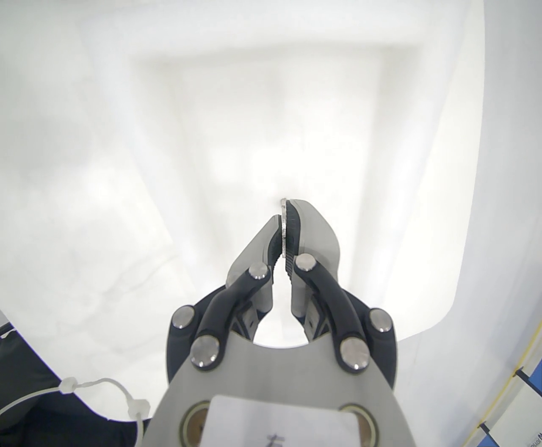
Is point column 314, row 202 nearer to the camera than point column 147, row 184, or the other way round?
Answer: point column 147, row 184
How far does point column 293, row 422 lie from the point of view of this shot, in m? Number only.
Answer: 0.044
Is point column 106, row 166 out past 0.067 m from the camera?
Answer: yep
